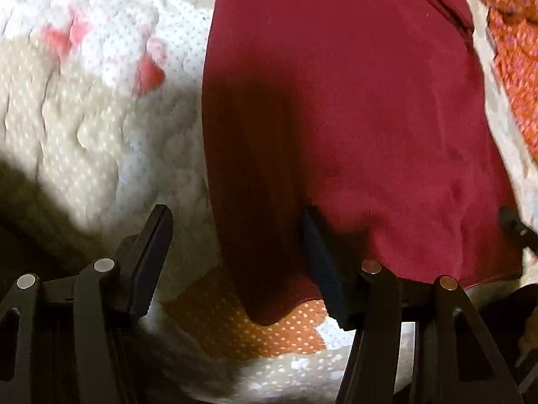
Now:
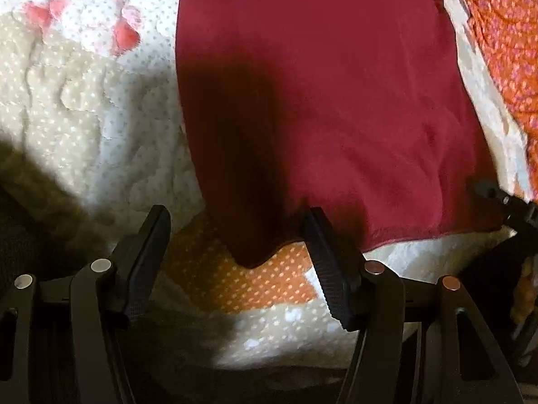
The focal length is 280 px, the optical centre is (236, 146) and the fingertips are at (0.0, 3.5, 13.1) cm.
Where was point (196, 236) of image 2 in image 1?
[210, 288]
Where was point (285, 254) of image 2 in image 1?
[298, 310]
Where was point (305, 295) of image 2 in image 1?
[313, 347]
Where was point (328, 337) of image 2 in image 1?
[331, 383]
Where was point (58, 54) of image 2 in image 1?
[77, 88]
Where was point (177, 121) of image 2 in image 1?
[200, 172]
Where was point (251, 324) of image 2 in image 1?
[257, 370]
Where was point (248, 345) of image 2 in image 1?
[251, 387]
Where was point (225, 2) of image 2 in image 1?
[257, 41]
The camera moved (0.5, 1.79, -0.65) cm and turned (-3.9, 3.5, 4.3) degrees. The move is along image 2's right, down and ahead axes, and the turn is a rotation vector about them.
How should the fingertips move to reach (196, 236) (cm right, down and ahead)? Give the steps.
Same point in image 1: (210, 288)
Lens distortion: too large to triangulate
Depth by eye ~ 14.1 cm
Right of the camera ~ -2.1 cm
Down from the camera ~ 4.7 cm
From the fingertips = (right, down, depth) - fingertips = (-2.1, 4.7, 14.1) - (0.0, 3.5, 13.1) = (-2.1, 1.2, 1.0) cm
Between the fingers? maybe
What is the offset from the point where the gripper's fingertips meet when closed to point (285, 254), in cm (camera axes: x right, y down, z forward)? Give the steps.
Same point in image 1: (298, 310)
Lens distortion: too large to triangulate
Depth by eye ~ 15.4 cm
Right of the camera ~ 2.9 cm
Down from the camera ~ 6.3 cm
From the fingertips = (right, down, depth) - fingertips = (2.9, 6.3, 15.4) - (0.0, 3.5, 13.1) = (2.9, 2.8, 2.3) cm
Between the fingers? no
